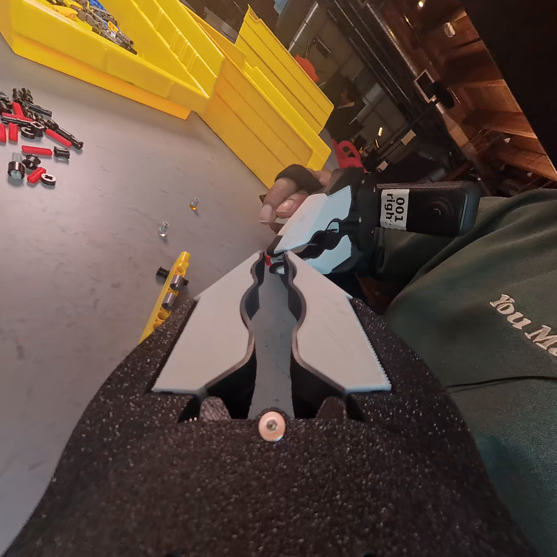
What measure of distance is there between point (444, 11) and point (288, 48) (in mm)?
2527

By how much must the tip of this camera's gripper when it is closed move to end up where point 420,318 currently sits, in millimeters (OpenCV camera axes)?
(157, 59, 105)

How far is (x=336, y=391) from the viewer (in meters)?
0.065

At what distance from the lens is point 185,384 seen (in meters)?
0.064

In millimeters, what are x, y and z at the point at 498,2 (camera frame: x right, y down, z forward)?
(2345, -2945, 2493)

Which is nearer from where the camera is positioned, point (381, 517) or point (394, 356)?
point (381, 517)

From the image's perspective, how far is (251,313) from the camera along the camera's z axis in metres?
0.107

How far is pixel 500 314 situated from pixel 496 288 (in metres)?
0.035

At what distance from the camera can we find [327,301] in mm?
95

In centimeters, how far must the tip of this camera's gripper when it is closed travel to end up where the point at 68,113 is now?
24.7

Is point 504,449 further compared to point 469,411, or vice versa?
point 469,411

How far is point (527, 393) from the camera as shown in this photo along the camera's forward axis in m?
0.162

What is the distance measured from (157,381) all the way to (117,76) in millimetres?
340

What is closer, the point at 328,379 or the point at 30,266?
the point at 328,379

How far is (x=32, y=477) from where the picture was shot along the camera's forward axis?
0.093 m

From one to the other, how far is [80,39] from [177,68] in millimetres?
168

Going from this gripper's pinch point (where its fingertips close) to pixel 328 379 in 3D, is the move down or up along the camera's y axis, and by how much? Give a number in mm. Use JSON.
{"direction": "down", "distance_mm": 43}

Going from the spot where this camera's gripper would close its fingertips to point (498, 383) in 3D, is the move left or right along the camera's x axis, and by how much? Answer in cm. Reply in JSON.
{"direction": "right", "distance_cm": 16.6}

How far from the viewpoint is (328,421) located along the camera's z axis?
53 mm

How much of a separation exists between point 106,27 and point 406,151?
571.3 cm

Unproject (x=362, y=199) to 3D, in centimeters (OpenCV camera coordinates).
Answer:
(7.7, -7.2, 21.4)

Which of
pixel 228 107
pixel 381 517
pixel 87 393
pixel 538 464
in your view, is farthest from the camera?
pixel 228 107

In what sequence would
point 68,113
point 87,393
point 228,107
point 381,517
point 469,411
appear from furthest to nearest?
point 228,107
point 68,113
point 469,411
point 87,393
point 381,517

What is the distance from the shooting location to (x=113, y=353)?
13.4 cm

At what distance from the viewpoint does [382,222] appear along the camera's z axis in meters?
0.252

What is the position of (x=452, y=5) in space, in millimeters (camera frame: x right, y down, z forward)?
(2658, -4171, 3572)

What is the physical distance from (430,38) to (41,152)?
6.760m
